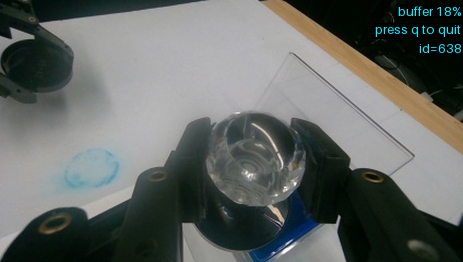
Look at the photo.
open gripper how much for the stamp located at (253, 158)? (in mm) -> 36 mm.
